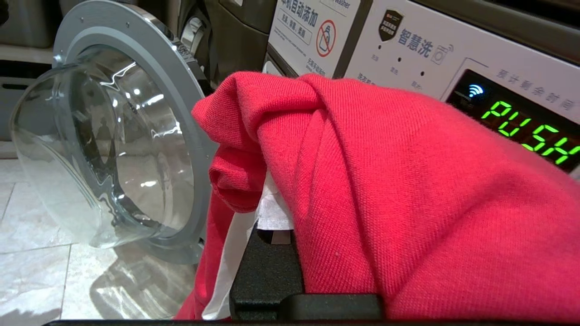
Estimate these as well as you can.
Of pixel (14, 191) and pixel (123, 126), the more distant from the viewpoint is pixel (14, 191).
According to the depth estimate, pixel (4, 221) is 1049 mm from the camera.
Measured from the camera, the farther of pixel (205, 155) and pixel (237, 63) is pixel (237, 63).
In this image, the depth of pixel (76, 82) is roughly 489 mm.
